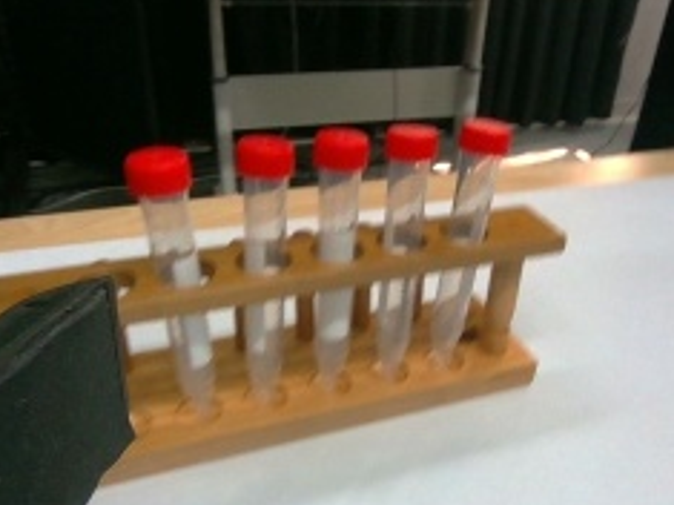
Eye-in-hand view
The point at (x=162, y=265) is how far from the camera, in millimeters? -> About 233 millimeters.
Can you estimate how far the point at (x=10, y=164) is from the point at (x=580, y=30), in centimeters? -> About 205.9 centimeters.
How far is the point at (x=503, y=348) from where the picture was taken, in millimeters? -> About 310 millimeters.
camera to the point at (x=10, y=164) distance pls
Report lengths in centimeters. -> About 173.7 centimeters.
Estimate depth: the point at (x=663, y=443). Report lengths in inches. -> About 11.0 inches.
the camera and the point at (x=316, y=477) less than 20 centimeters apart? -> No.
